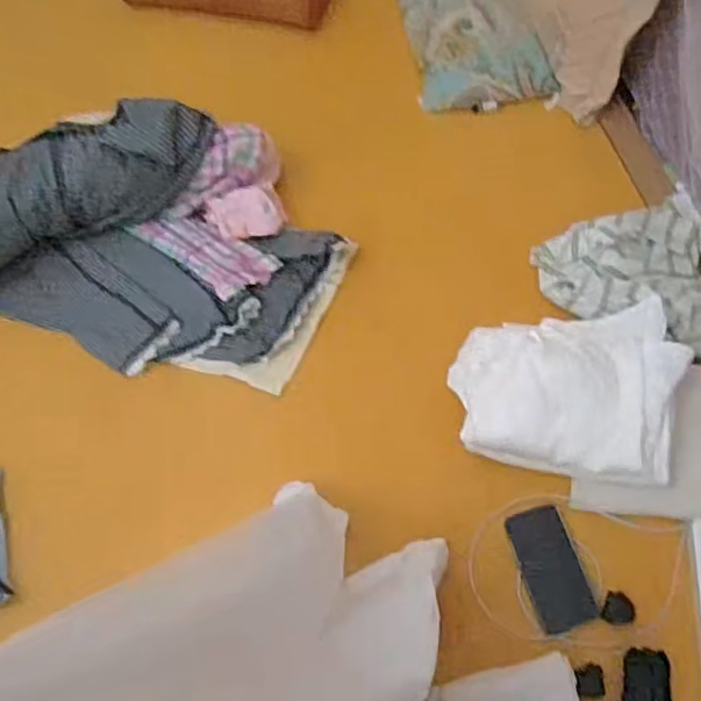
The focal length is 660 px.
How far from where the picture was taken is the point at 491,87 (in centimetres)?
110.6

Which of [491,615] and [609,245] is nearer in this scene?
[491,615]

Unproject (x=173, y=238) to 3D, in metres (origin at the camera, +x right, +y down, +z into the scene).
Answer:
(-0.257, -0.170, 1.058)

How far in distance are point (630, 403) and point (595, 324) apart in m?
0.13

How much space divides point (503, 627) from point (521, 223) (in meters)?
0.74

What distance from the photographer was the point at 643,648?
69.9cm

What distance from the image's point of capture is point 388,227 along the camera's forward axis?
135.8 cm

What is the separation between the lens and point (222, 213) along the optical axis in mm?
1058

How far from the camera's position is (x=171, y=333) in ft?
3.31

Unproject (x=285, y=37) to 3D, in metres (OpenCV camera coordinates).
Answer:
(-0.117, -0.612, 1.325)

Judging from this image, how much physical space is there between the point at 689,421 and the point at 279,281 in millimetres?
610

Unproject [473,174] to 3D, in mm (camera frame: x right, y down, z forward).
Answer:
(246, -344, 1260)

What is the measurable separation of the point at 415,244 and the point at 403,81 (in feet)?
1.03

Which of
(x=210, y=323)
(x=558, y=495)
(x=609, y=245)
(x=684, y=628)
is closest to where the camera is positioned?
(x=684, y=628)

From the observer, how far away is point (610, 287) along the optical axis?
0.86 m

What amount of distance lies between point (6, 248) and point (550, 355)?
2.668ft

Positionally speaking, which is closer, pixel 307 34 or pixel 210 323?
pixel 210 323

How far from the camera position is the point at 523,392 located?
31.50 inches

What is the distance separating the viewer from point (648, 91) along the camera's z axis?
1.01m

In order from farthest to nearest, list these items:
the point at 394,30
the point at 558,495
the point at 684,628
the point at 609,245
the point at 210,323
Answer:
the point at 394,30, the point at 210,323, the point at 609,245, the point at 558,495, the point at 684,628

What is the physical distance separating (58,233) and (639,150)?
92.2cm

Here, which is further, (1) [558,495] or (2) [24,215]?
(2) [24,215]

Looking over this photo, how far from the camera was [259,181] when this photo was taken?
1.08m
